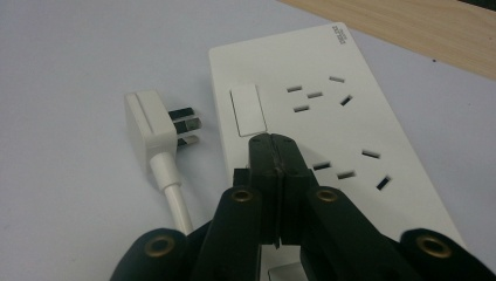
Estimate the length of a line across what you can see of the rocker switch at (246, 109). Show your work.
True size: about 1.4 cm
Edge pixels: (234, 112), (260, 107)
Size in pixels = sqrt((260 - 234)^2 + (112 - 107)^2) = 26 px
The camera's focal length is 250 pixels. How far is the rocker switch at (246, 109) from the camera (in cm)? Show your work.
Distance = focal length * true size / size in pixels = 250 * 1.4 / 26 = 13.5 cm
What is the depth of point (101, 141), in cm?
15.6
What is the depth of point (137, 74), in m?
0.179
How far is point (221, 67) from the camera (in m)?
0.144
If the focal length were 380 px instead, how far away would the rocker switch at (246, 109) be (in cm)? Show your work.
Distance = focal length * true size / size in pixels = 380 * 1.4 / 26 = 20.5 cm
